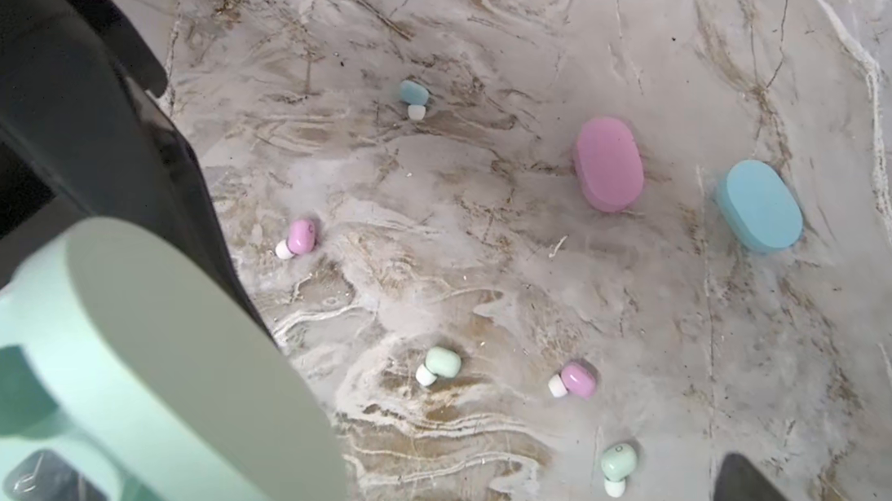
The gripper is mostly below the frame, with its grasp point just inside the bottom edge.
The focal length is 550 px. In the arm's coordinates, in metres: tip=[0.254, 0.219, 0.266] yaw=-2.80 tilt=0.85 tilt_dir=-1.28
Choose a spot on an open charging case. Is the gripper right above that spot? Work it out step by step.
Open charging case: at (130, 367)
Where the gripper would land: (473, 429)
Gap right in the picture ≈ -0.048 m
Gap up in the picture ≈ 0.017 m
Picture right, in the arm's axes = (cos(yaw), sin(yaw)) = (cos(-2.80), sin(-2.80)) = (-0.942, -0.335)
Picture up, in the arm's axes = (-sin(yaw), cos(yaw)) = (0.335, -0.942)
Move = gap right × picture right + gap up × picture up = -0.048 × (-0.942, -0.335) + 0.017 × (0.335, -0.942) = (0.051, 0.000) m
Goal = tip + move = (0.254, 0.219) + (0.051, 0.000) = (0.305, 0.219) m
Distance to move = √(0.051² + 0.000²) = 0.051 m
Lined up (within 0.02 m)? 0.051 ≥ 0.02, so no
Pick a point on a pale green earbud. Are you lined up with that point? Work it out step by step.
Pale green earbud: at (617, 465)
Where the gripper would land: (473, 429)
Gap right in the picture ≈ 0.084 m
Gap up in the picture ≈ -0.018 m
Picture right, in the arm's axes = (cos(yaw), sin(yaw)) = (cos(-2.80), sin(-2.80)) = (-0.942, -0.335)
Picture up, in the arm's axes = (-sin(yaw), cos(yaw)) = (0.335, -0.942)
Move = gap right × picture right + gap up × picture up = 0.084 × (-0.942, -0.335) + (-0.018) × (0.335, -0.942) = (-0.085, -0.011) m
Goal = tip + move = (0.254, 0.219) + (-0.085, -0.011) = (0.169, 0.208) m
Distance to move = √((-0.085)² + (-0.011)²) = 0.086 m
Lined up (within 0.02 m)? 0.086 ≥ 0.02, so no
